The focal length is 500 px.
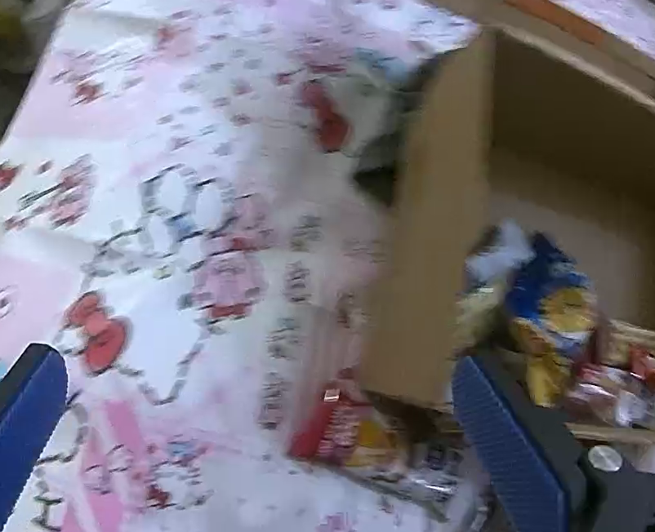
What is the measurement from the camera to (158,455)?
0.725 feet

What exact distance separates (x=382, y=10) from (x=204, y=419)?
0.398m

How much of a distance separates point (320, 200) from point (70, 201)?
15.5cm

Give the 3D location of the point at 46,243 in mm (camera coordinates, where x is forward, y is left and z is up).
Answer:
(254, 158, 10)

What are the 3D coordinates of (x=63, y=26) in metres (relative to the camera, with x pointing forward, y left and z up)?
(0.327, 0.207, 0.189)

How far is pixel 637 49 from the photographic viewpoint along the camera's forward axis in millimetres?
386

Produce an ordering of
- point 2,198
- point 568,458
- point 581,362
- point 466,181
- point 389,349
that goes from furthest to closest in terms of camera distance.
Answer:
point 581,362 > point 2,198 > point 389,349 > point 466,181 > point 568,458

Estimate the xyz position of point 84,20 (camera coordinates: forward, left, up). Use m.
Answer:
(0.331, 0.190, 0.193)

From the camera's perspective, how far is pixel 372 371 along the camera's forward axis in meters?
0.253

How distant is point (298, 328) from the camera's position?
27.5 centimetres

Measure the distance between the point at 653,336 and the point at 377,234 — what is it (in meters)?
0.233

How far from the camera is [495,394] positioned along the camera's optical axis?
0.097 meters

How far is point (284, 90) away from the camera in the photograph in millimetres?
344

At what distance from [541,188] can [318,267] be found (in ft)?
0.562

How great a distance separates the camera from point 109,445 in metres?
0.215

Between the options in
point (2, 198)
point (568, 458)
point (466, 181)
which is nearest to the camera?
point (568, 458)

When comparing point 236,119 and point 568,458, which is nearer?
point 568,458

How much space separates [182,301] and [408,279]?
118mm

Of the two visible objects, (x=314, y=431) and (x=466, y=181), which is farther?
(x=314, y=431)

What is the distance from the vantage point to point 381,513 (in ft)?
0.805

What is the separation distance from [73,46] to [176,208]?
0.175 metres

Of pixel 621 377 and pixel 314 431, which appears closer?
pixel 314 431

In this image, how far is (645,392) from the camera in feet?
1.028
